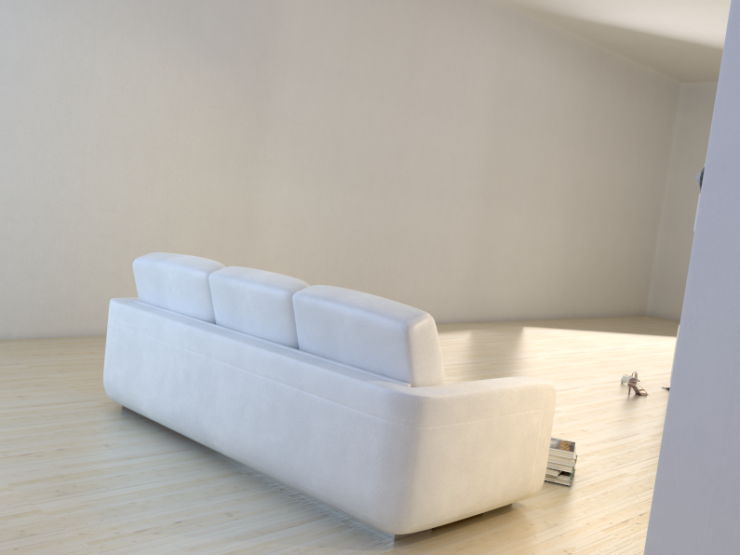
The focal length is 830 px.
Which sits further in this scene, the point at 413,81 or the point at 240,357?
the point at 413,81

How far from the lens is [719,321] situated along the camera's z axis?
7.08 ft

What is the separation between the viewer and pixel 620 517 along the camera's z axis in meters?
3.58

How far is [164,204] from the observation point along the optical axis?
6.39m

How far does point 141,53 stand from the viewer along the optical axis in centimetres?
606

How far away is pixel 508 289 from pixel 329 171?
342 cm

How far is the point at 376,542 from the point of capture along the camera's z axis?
297 cm

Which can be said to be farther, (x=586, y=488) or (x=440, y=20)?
(x=440, y=20)

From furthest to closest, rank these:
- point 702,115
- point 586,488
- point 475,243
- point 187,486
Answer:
point 702,115, point 475,243, point 586,488, point 187,486

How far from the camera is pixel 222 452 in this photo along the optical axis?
357cm

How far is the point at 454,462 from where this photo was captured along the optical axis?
300 centimetres

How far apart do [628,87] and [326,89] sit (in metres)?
5.80

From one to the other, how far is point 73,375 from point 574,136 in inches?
305

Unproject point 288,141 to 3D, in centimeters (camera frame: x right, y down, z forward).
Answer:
(-72, -120, 723)

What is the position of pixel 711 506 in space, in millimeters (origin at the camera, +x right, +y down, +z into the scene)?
(876, 587, 2160)

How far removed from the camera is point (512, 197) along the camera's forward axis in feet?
32.5

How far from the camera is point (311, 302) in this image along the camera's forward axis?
3.27 m

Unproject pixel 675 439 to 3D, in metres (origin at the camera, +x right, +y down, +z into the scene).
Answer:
(0.81, 0.43, 2.23)

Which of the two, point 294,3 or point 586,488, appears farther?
point 294,3

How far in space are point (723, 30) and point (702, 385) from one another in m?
8.46

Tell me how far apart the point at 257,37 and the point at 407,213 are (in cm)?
254

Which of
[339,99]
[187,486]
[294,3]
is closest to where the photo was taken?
[187,486]

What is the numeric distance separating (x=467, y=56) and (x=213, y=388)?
6.28 meters
